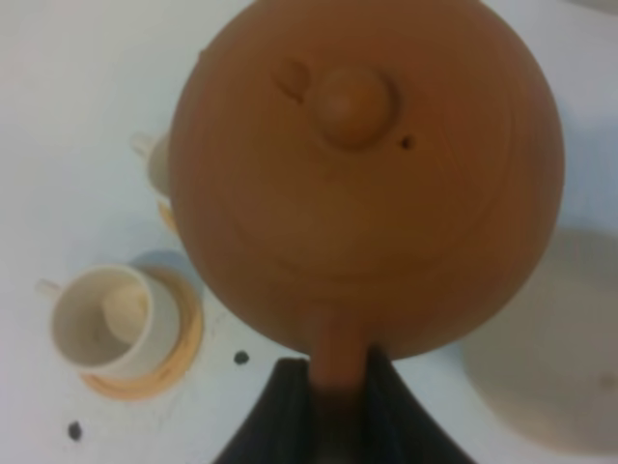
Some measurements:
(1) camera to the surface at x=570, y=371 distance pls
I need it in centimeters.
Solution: About 28.0 cm.
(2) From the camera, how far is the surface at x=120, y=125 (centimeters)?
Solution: Close to 36.3 cm.
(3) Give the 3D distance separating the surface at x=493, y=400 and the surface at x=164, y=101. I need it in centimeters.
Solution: Around 25.5 cm, point to point.
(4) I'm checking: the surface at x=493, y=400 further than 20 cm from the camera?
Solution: Yep
